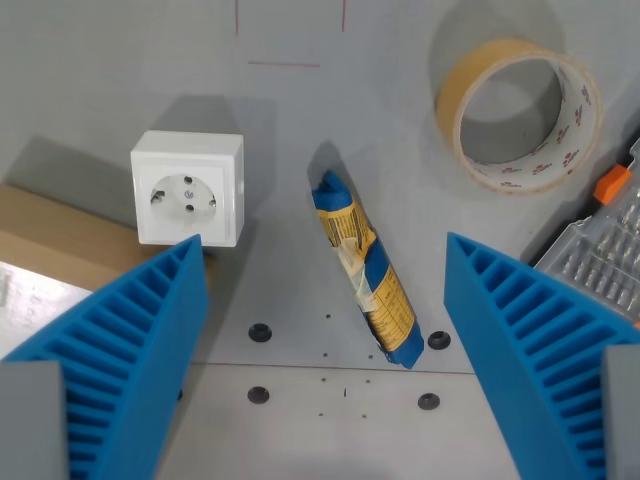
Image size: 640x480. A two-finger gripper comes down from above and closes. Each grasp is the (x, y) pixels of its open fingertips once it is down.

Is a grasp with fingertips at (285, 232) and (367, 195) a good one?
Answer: No

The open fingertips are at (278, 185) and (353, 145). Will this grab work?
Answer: No

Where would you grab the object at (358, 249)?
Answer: [[335, 281], [402, 253]]

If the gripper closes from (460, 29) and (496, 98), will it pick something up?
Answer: Yes

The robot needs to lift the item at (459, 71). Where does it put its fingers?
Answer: [[538, 80], [573, 40]]

